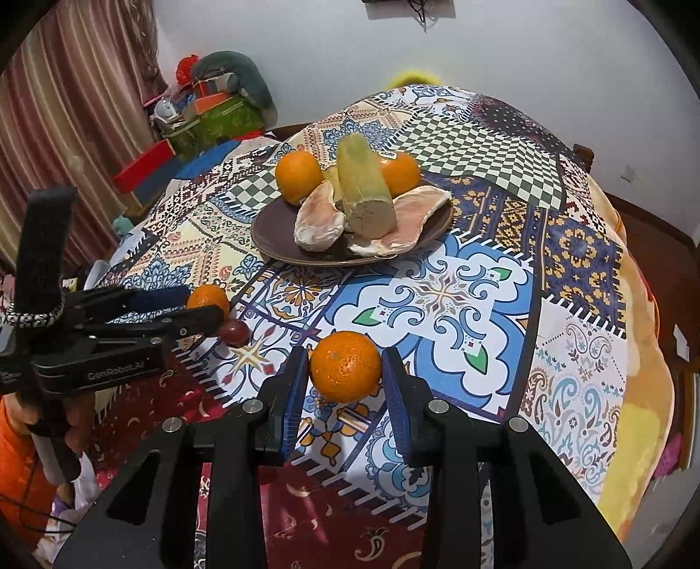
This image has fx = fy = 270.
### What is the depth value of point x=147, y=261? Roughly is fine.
26 cm

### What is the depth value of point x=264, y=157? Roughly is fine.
40 cm

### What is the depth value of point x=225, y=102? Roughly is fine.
118 cm

